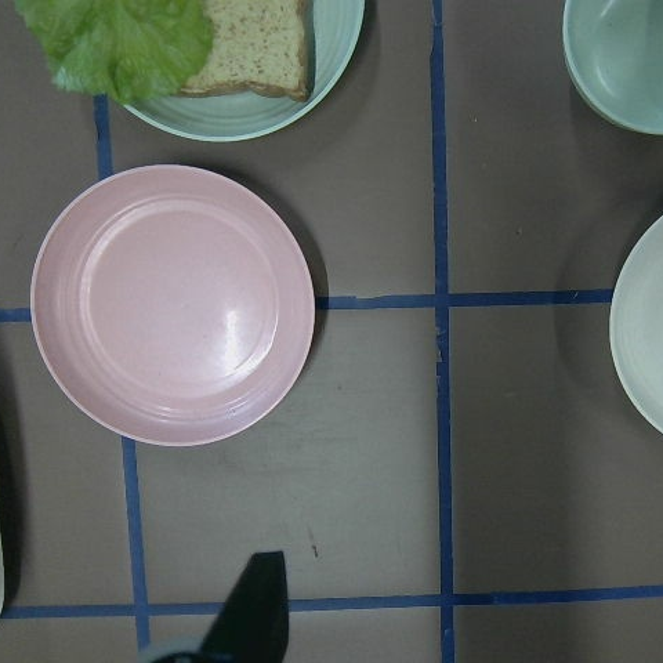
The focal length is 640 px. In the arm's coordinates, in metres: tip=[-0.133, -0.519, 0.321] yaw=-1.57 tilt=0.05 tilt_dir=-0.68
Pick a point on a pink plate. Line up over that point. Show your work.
Pink plate: pixel (173, 293)
Spot straight below the gripper: (434, 376)
Gap right in the picture ≈ -0.193 m
Gap up in the picture ≈ 0.067 m
Picture right, in the arm's axes = (cos(yaw), sin(yaw)) = (cos(-1.57), sin(-1.57)) = (0.001, -1.000)
Picture up, in the arm's axes = (-sin(yaw), cos(yaw)) = (1.000, 0.001)
Move = gap right × picture right + gap up × picture up = -0.193 × (0.001, -1.000) + 0.067 × (1.000, 0.001) = (0.067, 0.193) m
Goal = tip + move = (-0.133, -0.519) + (0.067, 0.193) = (-0.066, -0.326) m
Distance to move = √(0.067² + 0.193²) = 0.204 m
Lined up before moving (within 0.02 m)? 0.204 ≥ 0.02, so no
